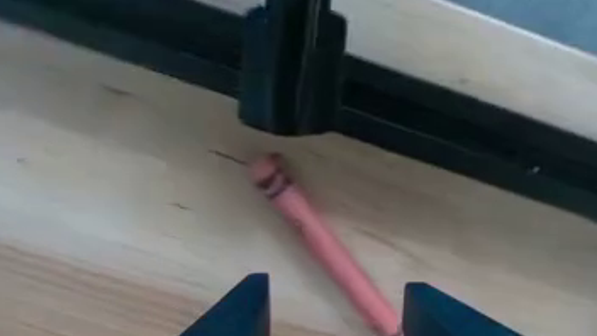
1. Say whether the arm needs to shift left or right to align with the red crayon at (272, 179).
It's left for the red crayon at (272, 179).
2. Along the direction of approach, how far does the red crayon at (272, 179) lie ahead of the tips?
Approximately 61 millimeters.
